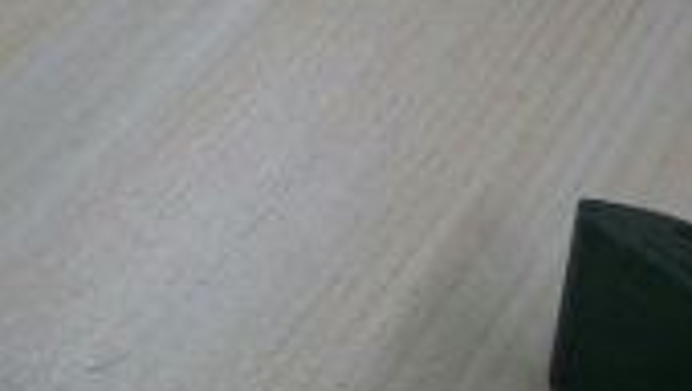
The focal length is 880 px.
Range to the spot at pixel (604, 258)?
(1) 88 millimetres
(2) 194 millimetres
(1)
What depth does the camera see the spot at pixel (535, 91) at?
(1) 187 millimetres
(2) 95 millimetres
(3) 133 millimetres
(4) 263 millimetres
(3)
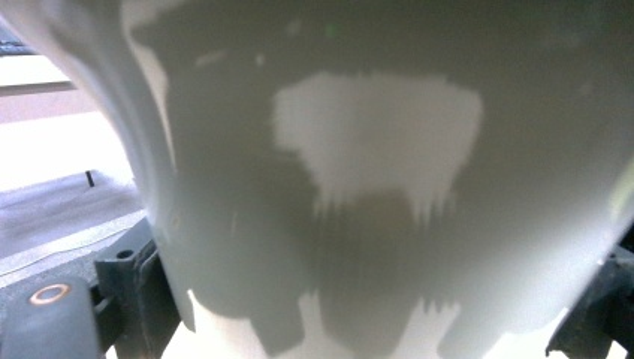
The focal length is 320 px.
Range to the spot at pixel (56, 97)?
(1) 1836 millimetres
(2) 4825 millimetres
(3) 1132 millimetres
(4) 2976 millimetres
(3)
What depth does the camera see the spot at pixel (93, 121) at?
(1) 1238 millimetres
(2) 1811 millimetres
(1)
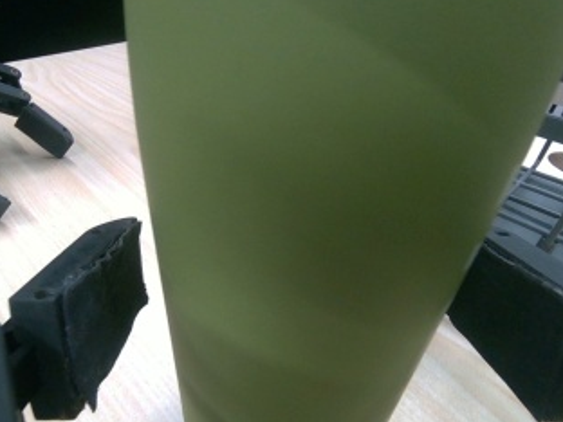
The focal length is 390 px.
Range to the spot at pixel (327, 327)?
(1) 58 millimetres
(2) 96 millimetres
(1)
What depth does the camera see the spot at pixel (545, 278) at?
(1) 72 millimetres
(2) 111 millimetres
(1)
